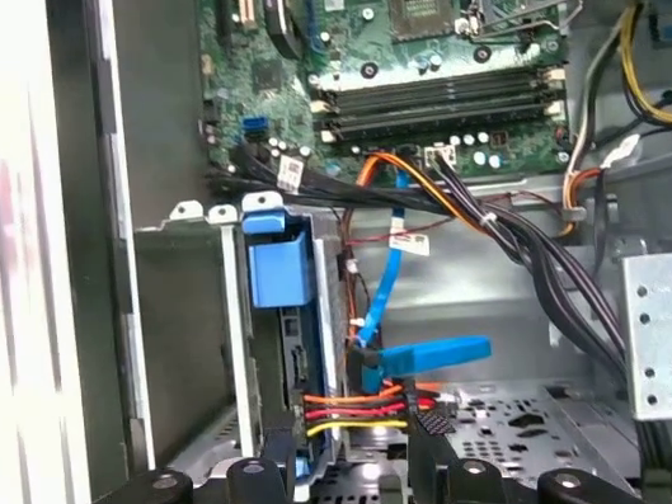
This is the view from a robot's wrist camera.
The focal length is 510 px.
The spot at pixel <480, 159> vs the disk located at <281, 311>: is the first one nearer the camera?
No

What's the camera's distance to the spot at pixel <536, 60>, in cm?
Maybe 32.6 cm.

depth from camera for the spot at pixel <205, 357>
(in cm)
It's 32.5 cm away.

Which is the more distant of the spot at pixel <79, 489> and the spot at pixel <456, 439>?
The spot at pixel <79, 489>, I'd say.

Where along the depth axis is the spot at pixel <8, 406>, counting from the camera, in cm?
Estimated at 41.3 cm.

